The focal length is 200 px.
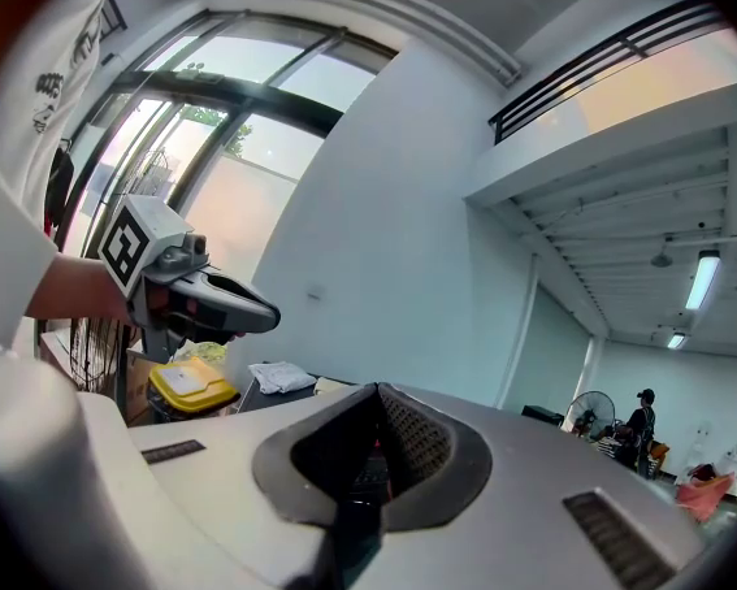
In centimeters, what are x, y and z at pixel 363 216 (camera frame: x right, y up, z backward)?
(-3.8, 51.8, -123.8)

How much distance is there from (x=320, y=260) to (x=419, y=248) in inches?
27.30

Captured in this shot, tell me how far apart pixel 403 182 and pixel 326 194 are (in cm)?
57.5

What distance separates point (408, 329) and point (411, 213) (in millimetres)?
833

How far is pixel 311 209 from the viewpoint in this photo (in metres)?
1.147

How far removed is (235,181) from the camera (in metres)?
1.321

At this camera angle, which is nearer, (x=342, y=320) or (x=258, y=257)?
(x=342, y=320)

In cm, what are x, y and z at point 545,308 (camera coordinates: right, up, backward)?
(245.7, -20.8, -214.8)

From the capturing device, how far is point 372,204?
1.253 meters

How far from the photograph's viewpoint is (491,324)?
1.595m

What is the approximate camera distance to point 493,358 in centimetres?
161.8

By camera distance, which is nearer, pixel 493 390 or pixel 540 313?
pixel 493 390

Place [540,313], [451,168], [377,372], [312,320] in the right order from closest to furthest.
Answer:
[312,320] → [377,372] → [451,168] → [540,313]

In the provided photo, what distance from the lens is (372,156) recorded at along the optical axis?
48.79 inches

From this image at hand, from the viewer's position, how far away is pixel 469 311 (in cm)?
150.8

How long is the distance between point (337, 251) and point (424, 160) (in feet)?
3.428

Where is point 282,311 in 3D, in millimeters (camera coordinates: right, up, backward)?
(-510, -98, -1124)

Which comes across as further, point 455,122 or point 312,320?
point 455,122

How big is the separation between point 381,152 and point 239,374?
1.789 metres

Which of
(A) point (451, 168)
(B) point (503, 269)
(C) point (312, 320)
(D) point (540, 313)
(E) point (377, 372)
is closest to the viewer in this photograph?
(C) point (312, 320)

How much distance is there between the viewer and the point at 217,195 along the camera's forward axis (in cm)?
128.9

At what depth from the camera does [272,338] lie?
111.1 cm

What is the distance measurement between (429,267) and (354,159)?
3.101ft
